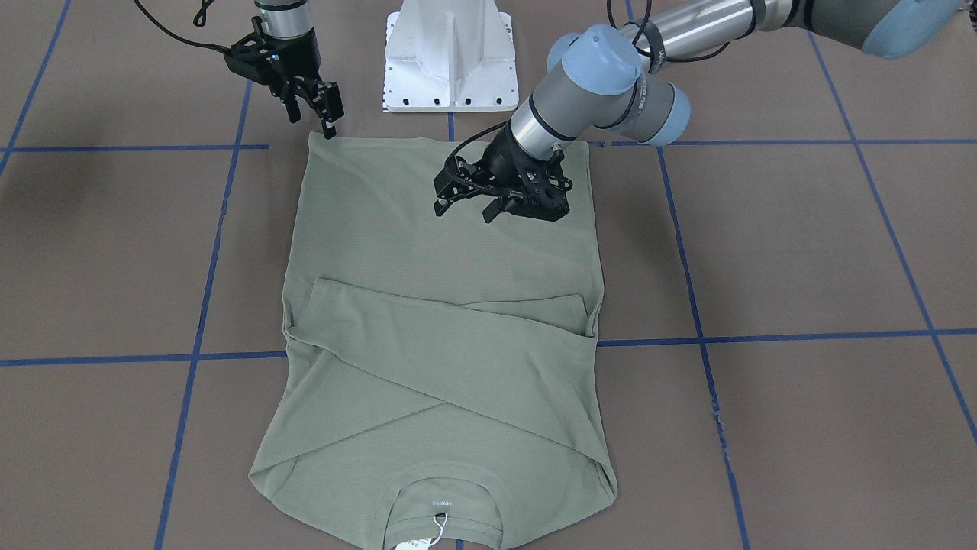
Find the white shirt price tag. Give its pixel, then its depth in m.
(417, 543), 0.715 m
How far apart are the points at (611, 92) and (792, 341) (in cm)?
56.3
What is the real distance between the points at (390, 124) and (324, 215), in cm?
23.0
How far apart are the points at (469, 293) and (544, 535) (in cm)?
37.6
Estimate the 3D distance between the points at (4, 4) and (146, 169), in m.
0.535
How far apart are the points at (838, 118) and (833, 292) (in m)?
0.403
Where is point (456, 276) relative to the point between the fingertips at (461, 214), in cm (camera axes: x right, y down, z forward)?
-1.5, 9.1, 10.4
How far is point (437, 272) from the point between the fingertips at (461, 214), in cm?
14.1
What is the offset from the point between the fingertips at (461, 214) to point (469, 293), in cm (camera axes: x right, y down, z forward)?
0.9, 12.0, 9.4
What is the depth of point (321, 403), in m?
0.784
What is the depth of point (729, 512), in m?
0.750
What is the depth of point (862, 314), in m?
0.887
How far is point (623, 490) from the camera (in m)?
0.752
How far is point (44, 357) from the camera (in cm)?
79.9
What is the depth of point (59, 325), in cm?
81.9
